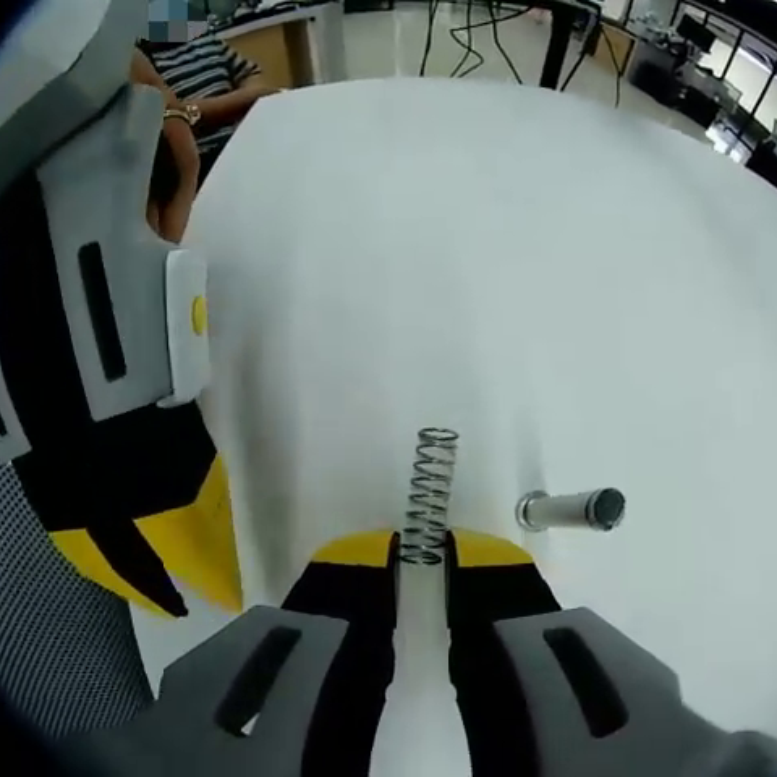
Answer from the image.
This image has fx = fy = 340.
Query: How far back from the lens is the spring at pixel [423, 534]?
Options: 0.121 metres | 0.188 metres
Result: 0.121 metres
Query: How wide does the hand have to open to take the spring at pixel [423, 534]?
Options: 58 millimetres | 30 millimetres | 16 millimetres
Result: 16 millimetres
